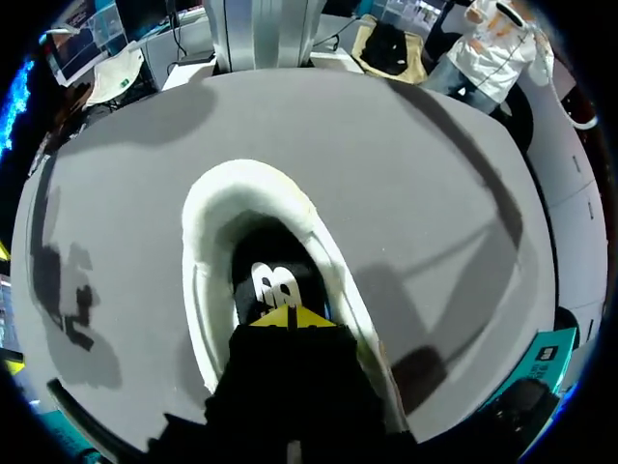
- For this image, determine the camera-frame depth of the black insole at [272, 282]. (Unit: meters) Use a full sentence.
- The black insole at [272, 282] lies at roughly 0.110 meters from the camera.
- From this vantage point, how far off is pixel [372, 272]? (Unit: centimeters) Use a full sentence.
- In this image, the depth of pixel [372, 272] is roughly 17.7 centimeters.
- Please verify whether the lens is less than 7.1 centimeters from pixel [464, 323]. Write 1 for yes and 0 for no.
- 0
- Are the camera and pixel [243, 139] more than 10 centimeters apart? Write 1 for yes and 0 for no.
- 1
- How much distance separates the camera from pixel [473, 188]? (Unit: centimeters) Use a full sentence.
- In this image, the depth of pixel [473, 188] is roughly 23.2 centimeters.
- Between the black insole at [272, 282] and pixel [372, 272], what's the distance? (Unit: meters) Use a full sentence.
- The vector from the black insole at [272, 282] to pixel [372, 272] has a length of 0.105 meters.
